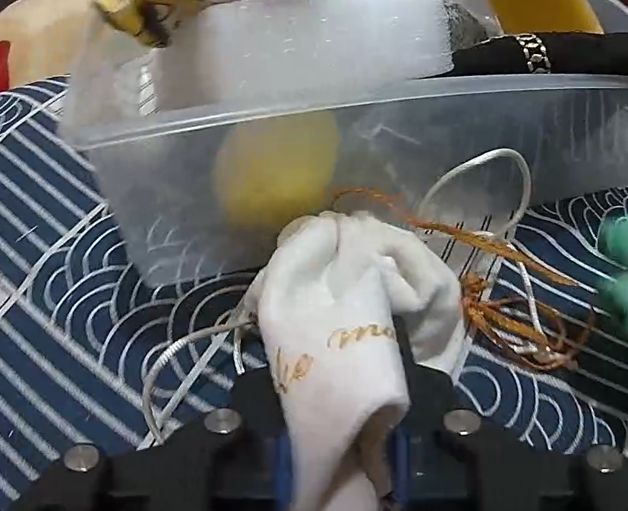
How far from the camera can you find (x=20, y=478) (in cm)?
11.1

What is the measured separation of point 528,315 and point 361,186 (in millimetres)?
81

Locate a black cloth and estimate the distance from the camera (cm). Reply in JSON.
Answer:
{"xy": [572, 55], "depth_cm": 13.0}

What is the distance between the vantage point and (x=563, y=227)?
18.3 cm

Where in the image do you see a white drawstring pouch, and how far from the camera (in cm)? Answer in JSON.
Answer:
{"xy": [352, 318], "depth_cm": 10.0}

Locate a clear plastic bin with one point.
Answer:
[383,128]

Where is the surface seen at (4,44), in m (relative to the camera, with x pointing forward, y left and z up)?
(0.404, 0.358, 0.227)

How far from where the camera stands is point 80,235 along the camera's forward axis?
0.164 metres

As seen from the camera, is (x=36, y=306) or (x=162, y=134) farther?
(x=36, y=306)

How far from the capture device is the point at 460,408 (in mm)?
86

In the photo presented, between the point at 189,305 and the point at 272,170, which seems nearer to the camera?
the point at 272,170

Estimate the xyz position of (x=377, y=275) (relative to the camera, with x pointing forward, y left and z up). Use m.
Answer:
(0.112, -0.015, -0.005)

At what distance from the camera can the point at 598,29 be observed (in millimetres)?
152

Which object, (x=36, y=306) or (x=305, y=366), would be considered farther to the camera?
(x=36, y=306)

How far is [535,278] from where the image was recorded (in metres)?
0.171

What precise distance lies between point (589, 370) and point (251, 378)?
4.96 inches

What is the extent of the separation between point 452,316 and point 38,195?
0.166 meters

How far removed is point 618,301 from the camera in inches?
4.60

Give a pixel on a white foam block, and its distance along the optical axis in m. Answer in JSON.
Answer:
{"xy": [314, 44], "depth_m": 0.113}

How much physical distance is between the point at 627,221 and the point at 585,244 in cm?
6.7

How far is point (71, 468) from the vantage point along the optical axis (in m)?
0.067
